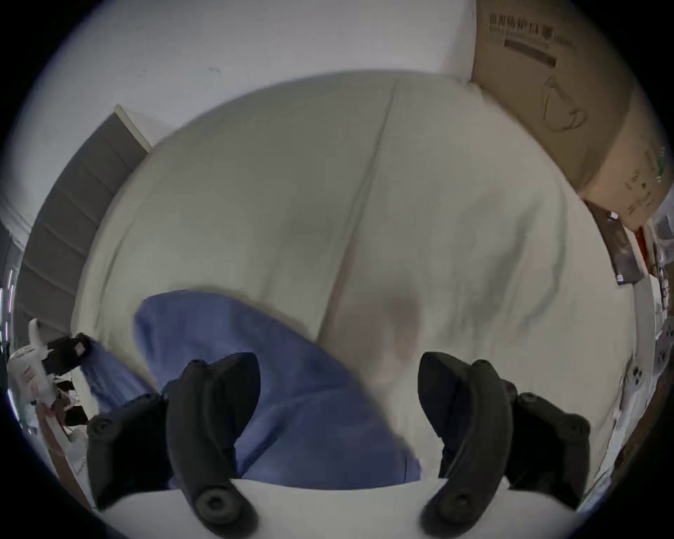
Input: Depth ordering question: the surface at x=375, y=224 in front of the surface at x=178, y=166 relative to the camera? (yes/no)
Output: Yes.
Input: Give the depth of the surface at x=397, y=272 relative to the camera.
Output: Around 149 mm.
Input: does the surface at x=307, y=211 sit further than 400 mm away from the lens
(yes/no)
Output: No.
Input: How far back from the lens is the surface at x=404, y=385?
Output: Around 116 mm.
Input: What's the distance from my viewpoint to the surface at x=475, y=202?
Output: Around 164 mm.
